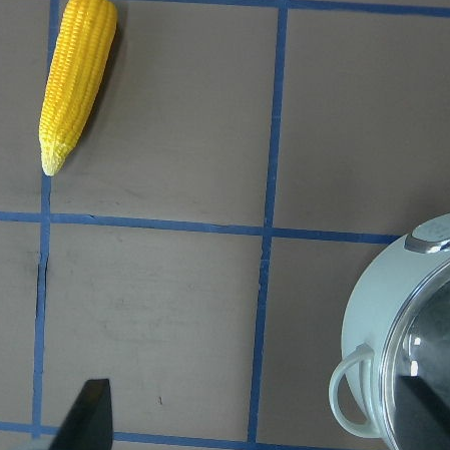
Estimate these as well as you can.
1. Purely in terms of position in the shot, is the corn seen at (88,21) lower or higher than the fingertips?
higher
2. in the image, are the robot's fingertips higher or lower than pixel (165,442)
higher
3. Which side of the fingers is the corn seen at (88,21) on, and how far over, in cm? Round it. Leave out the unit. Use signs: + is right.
-13
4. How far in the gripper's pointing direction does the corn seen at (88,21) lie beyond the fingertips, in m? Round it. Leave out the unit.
0.31
